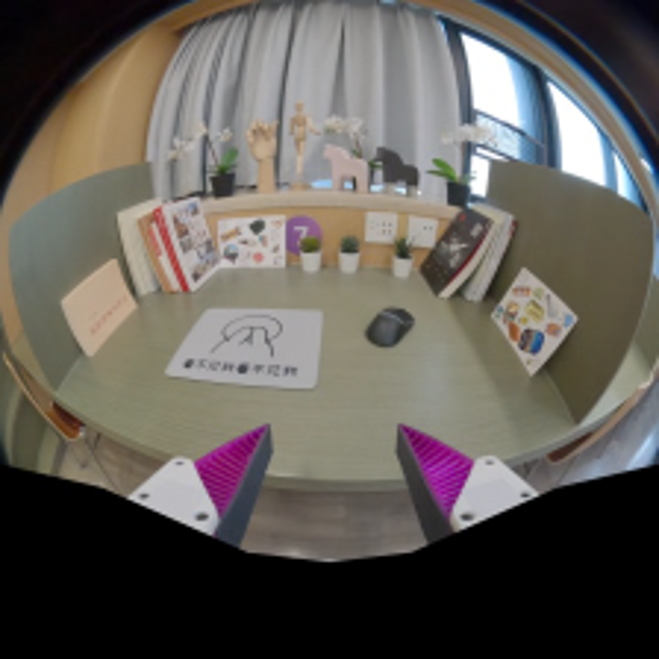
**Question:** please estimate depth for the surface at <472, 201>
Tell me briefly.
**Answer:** Estimated at 103.5 cm.

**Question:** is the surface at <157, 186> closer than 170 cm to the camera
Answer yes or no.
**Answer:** Yes.

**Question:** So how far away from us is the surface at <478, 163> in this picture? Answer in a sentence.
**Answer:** I'd say 91.8 cm.

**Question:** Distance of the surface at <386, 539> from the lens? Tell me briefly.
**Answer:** 70.6 cm.

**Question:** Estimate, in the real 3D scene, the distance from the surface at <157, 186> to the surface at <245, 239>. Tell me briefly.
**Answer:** About 64.3 cm, straight-line.

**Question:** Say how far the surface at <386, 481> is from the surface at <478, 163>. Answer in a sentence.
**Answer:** It's about 137.9 cm.

